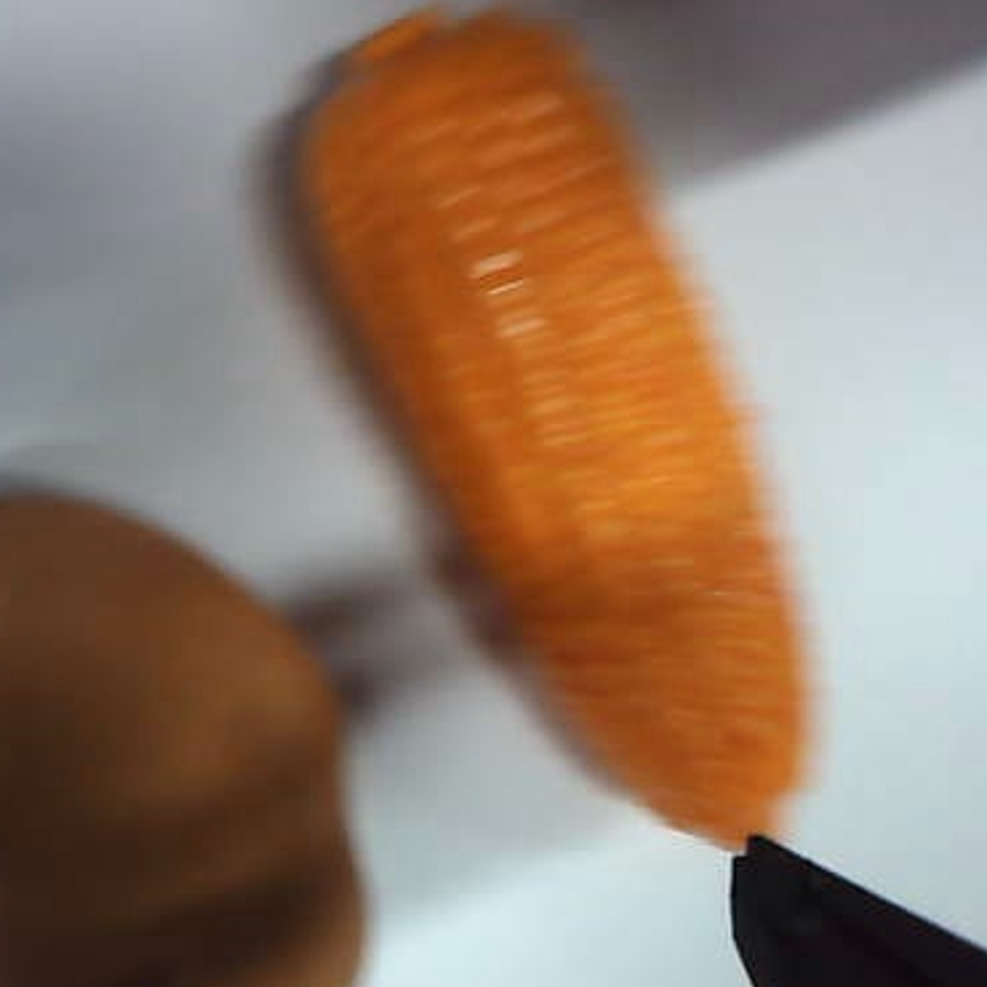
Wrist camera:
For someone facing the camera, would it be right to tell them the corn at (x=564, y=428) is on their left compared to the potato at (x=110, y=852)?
yes
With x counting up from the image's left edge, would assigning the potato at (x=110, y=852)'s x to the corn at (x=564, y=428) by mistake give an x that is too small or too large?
too small
